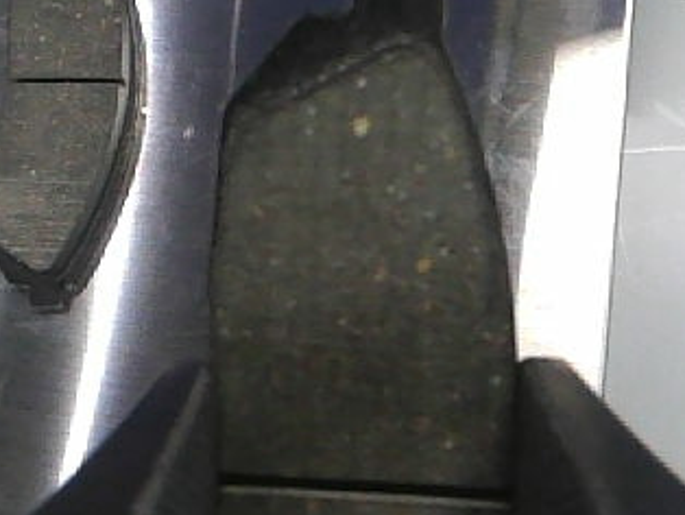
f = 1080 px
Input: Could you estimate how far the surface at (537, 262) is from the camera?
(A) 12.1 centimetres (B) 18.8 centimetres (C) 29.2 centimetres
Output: (C) 29.2 centimetres
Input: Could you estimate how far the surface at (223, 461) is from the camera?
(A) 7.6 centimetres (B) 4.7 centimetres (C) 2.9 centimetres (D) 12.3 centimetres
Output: (D) 12.3 centimetres
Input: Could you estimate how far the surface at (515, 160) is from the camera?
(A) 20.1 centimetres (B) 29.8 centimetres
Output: (B) 29.8 centimetres
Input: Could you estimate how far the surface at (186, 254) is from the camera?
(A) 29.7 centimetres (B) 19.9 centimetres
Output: (A) 29.7 centimetres
